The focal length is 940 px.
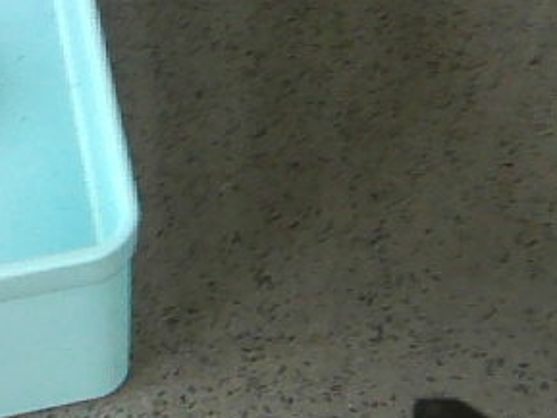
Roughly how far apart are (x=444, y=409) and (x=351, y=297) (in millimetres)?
253

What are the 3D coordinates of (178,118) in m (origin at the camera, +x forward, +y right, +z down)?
(0.406, -0.043, -0.039)

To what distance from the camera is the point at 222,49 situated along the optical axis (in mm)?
431

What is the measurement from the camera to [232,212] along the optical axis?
378 mm

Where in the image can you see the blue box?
(89, 101)

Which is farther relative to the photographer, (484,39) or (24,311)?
(484,39)

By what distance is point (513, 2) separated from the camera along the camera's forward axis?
0.451m

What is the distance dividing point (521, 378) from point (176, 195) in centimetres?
14.6

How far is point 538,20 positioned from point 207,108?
0.506 feet

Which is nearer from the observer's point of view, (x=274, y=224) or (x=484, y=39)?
(x=274, y=224)

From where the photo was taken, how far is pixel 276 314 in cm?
35.2

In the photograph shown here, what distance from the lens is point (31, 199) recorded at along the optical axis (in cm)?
37.5

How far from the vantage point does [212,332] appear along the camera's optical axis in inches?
13.64

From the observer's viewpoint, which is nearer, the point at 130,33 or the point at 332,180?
the point at 332,180

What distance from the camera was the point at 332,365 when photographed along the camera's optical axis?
1.119 feet

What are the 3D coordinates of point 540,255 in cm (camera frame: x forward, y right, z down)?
(37.2, 9.7, 1.8)

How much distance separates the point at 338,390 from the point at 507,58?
17.8 cm

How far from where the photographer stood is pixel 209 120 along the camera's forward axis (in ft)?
1.332
